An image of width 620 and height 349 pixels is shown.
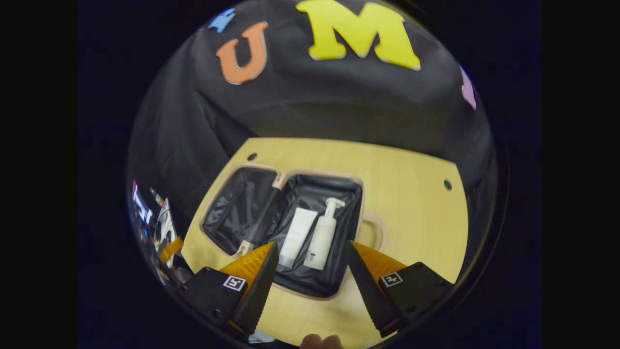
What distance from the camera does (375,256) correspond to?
11.0 cm

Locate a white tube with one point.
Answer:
(296, 236)

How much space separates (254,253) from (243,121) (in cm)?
71.0

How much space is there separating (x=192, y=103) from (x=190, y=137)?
215mm

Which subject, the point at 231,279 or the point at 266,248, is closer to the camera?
the point at 231,279

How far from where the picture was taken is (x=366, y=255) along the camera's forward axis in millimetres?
113

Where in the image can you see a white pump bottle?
[322, 237]

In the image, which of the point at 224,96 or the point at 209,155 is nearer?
the point at 224,96

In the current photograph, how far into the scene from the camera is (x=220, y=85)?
1.473 feet

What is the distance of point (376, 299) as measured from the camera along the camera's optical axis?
0.064 metres

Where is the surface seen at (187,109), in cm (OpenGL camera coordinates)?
(-53.9, 41.5, -48.4)

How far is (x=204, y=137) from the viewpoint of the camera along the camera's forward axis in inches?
25.50

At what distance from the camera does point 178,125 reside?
532 millimetres

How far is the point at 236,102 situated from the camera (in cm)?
54.5

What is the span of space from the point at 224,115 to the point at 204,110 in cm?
10.8

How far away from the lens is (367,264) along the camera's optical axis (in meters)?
0.099

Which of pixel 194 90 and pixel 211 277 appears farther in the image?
pixel 194 90

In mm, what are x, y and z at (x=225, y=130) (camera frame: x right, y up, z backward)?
(-387, 324, -656)
